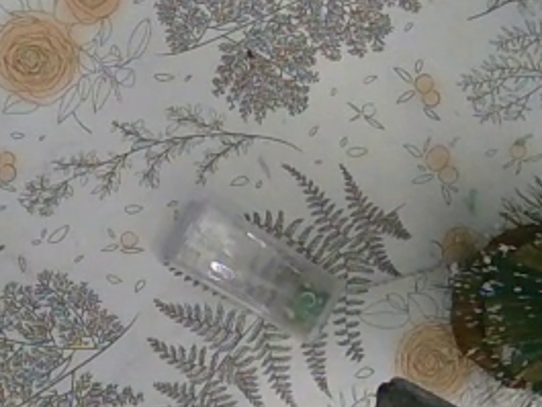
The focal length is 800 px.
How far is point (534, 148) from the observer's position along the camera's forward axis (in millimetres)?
424

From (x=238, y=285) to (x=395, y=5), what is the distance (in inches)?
6.32

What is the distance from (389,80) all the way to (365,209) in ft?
0.21

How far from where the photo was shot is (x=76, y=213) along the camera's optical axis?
13.99 inches

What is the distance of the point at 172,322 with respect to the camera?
0.36 m

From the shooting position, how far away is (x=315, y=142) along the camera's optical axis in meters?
0.39

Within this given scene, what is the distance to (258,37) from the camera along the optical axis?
0.39 metres

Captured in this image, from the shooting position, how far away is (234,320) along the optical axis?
0.37m

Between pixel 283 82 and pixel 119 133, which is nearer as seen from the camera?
pixel 119 133

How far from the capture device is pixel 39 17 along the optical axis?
1.182ft

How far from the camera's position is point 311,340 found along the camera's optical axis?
37.4 centimetres

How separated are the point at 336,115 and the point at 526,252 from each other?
0.12 metres

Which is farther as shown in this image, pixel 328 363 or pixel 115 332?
pixel 328 363

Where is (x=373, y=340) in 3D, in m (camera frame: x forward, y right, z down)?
(0.390, 0.048, 0.066)

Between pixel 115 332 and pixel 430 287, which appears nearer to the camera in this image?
pixel 115 332

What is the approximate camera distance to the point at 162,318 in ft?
1.19

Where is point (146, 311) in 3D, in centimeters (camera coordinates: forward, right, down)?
(36.0, -5.7, 4.9)

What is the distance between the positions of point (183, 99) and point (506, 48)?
166 millimetres

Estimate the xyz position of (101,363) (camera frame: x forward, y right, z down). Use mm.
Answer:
(351, -77, 72)

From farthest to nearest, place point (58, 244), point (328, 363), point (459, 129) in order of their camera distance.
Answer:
point (459, 129) > point (328, 363) > point (58, 244)

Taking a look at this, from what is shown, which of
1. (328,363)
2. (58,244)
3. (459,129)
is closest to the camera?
(58,244)

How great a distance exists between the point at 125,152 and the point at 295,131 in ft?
0.27

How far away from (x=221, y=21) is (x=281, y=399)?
0.589 ft
